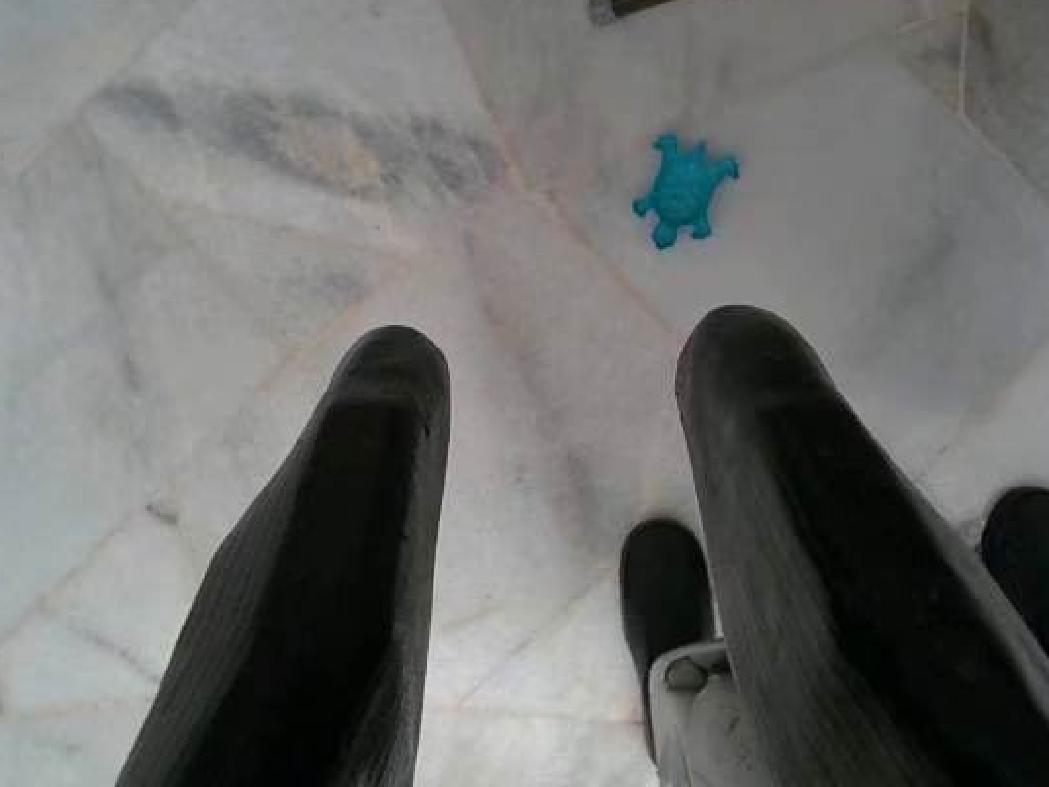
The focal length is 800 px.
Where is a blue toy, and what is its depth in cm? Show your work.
Position in the image: (689, 175)
Opposite edges: (666, 248), (702, 142)
Apparent span = √((702 - 666)² + (248 - 142)²) = 112 px
Actual span ≈ 9.3 cm
Distance from the camera = focal length · actual span / apparent span = 800 · 9.3 / 112 = 66.4 cm
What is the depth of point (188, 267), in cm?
71.5
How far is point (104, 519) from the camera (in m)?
0.703
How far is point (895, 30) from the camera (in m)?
0.653
